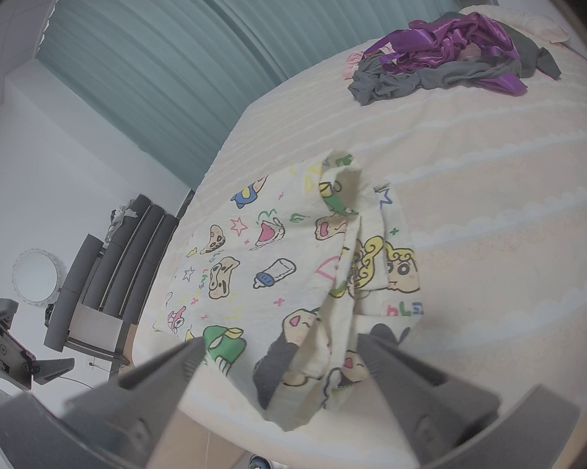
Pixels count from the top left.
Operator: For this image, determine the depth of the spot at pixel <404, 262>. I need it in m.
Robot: ~0.125 m
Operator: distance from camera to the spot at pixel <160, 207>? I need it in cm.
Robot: ~168.5 cm
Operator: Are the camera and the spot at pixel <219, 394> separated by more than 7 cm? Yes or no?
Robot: yes
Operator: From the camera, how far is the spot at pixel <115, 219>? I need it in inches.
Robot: ~50.9 in
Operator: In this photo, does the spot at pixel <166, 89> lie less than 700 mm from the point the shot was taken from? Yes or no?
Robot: no
